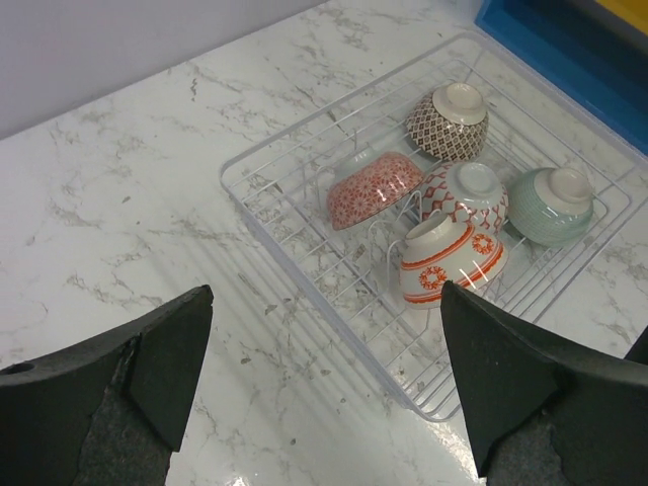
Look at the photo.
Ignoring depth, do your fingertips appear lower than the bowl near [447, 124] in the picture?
yes
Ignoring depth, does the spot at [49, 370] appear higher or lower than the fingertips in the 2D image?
lower
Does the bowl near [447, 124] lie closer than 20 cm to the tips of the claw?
no
